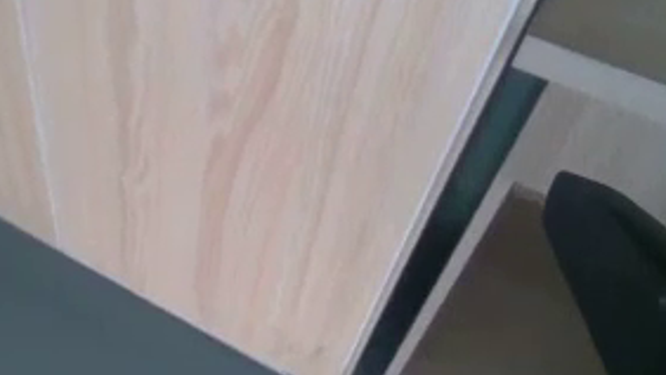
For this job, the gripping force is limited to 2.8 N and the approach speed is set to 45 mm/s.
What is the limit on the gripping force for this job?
The gripping force is limited to 2.8 N.

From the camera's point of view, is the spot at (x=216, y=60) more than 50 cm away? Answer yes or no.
Yes.

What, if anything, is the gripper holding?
The gripper is not visibly holding anything.

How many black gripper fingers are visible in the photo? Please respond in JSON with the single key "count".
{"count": 1}

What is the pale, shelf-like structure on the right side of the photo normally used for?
A structure of this kind is normally used for storing items.

